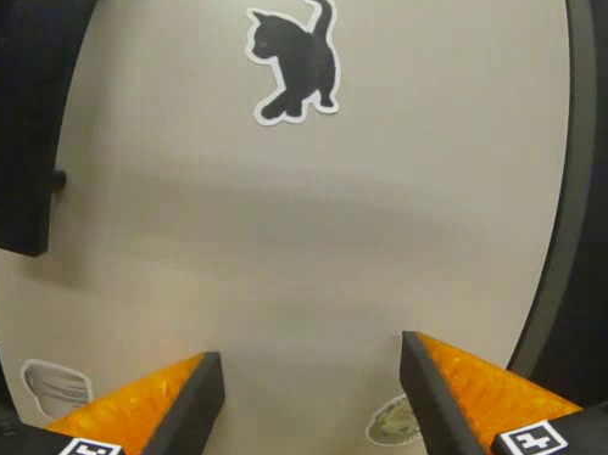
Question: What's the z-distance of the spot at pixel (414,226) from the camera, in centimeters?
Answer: 13.9 centimeters

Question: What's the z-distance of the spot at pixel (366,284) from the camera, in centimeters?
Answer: 14.2 centimeters

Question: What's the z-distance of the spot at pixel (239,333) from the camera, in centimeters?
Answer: 14.3 centimeters

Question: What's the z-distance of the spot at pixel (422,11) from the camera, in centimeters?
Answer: 12.3 centimeters

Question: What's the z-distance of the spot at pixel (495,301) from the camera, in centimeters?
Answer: 14.9 centimeters

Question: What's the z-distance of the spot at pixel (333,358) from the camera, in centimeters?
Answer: 14.8 centimeters

